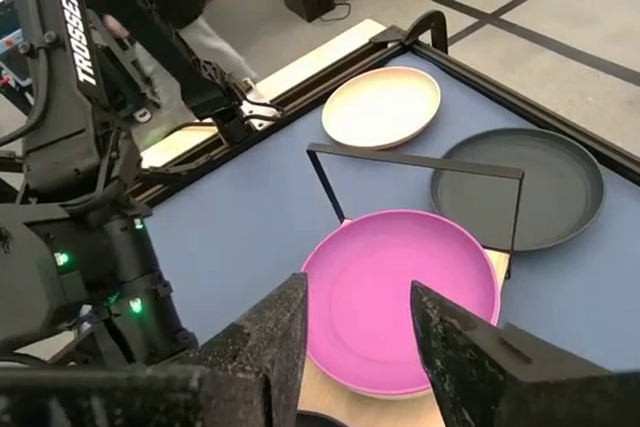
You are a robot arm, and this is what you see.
the purple plate at (399, 290) offset from fingertips along pointing direction (metres) = 0.244
the purple plate at (399, 290) vertical displacement from TCP boresight, wrist camera (metres; count up as positive) = -0.147
the purple plate at (399, 290) lateral side vs the fingertips = right
